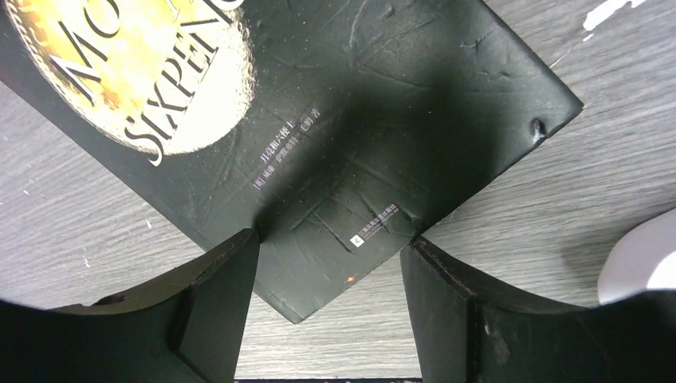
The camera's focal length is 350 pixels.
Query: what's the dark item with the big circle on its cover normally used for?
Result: Reading
Query: please estimate depth for the point at (263, 84)
Measure in cm.
Result: 12.0 cm
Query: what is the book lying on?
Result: A grey wood-grain surface
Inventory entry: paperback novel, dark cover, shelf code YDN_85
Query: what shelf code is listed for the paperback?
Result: The listed shelf code is YDN_85.
Query: How far from the book at (319, 120) is the point at (263, 84) (cm)?
Result: 2.3 cm
Query: please estimate depth for the point at (499, 183)
Measure in cm.
Result: 12.8 cm
Query: So how far away from us is the book at (319, 120) in this picture (cm)?
Result: 12.0 cm
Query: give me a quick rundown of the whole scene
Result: A dark-covered book with a yellow and white circle and Chinese text lies at an angle on a grey wood-grain surface. Two black gripper fingers reach in from the bottom edge, near a corner of the book. Part of a white rounded object shows at the right edge.
